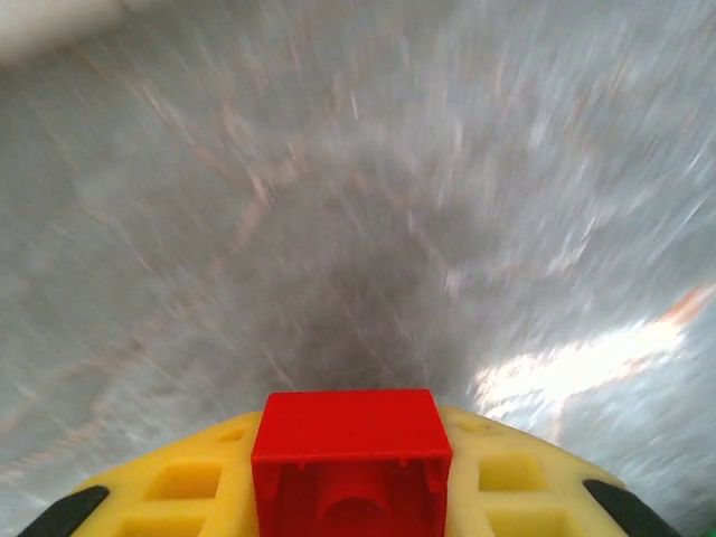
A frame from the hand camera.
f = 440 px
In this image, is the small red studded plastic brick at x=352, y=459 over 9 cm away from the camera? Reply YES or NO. NO
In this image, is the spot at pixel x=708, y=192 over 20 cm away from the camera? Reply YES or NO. NO
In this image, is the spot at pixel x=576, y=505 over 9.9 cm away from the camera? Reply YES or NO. NO
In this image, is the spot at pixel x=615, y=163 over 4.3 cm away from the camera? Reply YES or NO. YES
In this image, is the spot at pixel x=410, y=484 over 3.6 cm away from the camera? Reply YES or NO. YES
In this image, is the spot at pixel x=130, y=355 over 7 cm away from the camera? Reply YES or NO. YES
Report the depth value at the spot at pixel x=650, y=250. 10.6 cm
